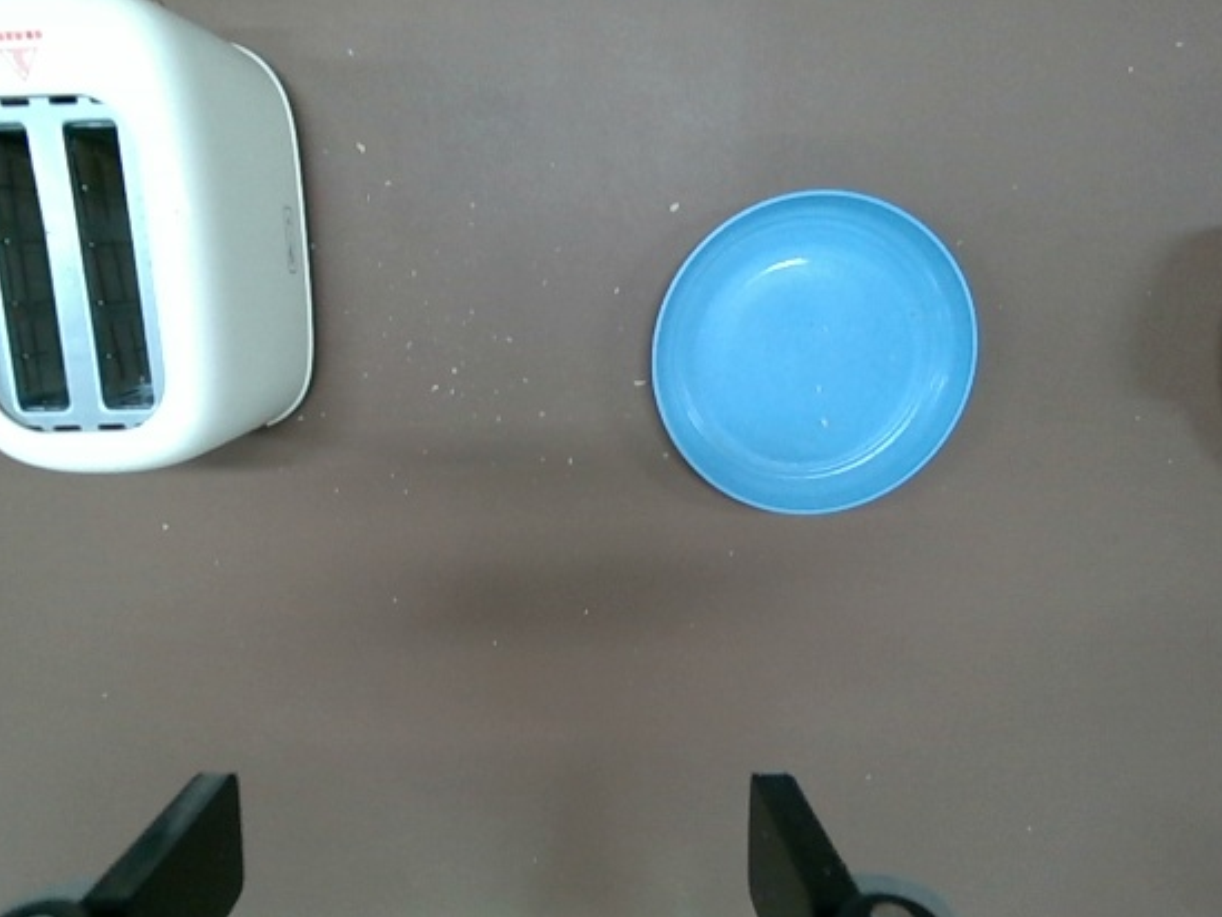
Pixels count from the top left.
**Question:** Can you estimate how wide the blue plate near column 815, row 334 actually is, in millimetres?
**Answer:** 198 millimetres.

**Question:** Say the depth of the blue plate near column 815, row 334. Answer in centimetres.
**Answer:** 54.3 centimetres.

